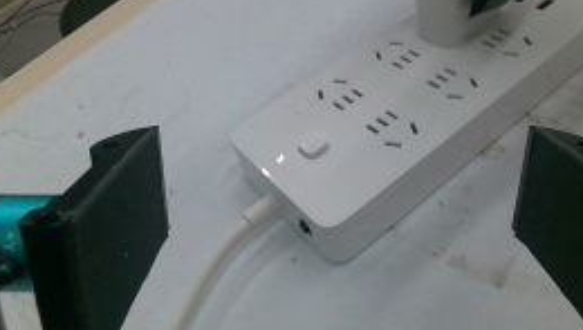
Question: How far is point column 223, row 14 beyond point column 537, row 88 as seen from the camera? [mm] A rough figure will do.
Answer: 151

Question: How far away from the viewer does point column 523, row 120 sit? [mm] A rough figure will do.
Answer: 253

Question: Of the two, point column 133, row 257 and point column 420, row 234, which one is farther back?
Answer: point column 420, row 234

Question: What depth would a depth sensor at the camera report for point column 88, row 111? [mm] A rough figure will do.
Answer: 349

Question: Please report the distance between the lens and point column 480, row 328. [mm] A rough figure will do.
Answer: 190

Question: Now find how far point column 537, row 88 is from point column 420, row 234. [mm] A rough figure will do.
Answer: 101

